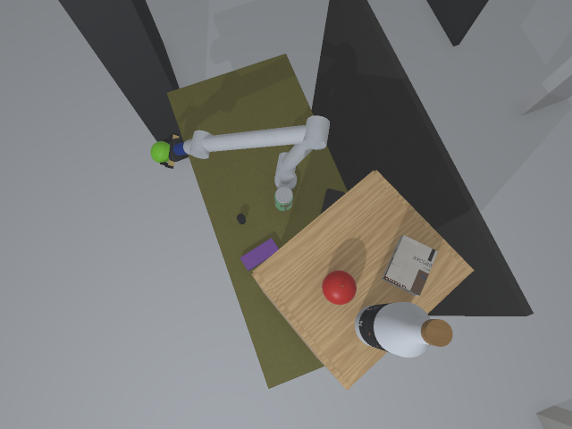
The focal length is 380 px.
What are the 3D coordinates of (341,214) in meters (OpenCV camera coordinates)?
(0.113, 0.001, 0.785)

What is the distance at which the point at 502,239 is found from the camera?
2309 millimetres

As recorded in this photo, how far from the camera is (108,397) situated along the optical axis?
2.044m

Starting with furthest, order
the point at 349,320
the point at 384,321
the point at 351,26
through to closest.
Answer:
the point at 351,26
the point at 349,320
the point at 384,321

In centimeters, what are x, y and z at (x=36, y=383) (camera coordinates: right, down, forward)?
(-135.9, 92.1, 205.3)

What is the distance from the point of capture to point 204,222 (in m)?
2.299

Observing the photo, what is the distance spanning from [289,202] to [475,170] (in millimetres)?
1601

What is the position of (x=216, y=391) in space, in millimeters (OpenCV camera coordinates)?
(-374, 957, 2064)

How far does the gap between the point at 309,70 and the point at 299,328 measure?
2202 mm

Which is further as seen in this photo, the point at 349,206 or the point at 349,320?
the point at 349,206

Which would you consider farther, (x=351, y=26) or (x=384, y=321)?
(x=351, y=26)

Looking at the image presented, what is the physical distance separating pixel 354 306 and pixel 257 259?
651mm

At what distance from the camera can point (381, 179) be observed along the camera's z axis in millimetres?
806

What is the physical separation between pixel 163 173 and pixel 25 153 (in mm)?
896

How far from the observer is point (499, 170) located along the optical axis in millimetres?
2422

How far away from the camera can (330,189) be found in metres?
1.448

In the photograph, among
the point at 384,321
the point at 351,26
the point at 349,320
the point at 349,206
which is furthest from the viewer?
the point at 351,26

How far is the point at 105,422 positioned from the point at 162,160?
5.047 ft

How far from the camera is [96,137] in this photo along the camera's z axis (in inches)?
95.58

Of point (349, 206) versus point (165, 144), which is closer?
point (349, 206)

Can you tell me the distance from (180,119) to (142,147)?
102.3cm

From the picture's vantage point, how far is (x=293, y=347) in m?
1.310

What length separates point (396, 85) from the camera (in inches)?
46.51
